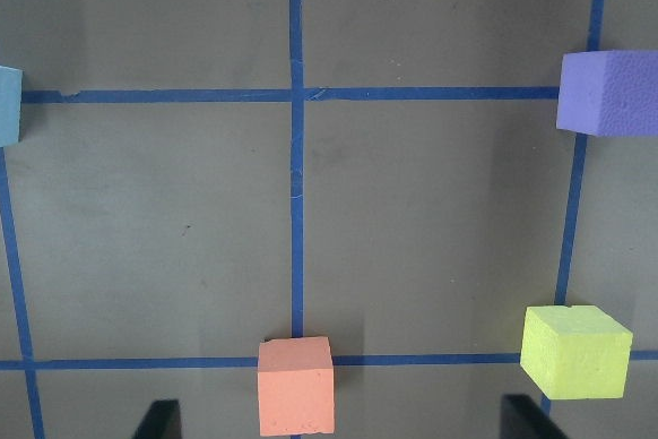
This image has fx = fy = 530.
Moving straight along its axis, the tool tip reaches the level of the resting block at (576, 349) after 25.5 cm.
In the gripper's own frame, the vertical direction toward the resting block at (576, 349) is down.
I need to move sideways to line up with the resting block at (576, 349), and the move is 20.8 cm to the right.
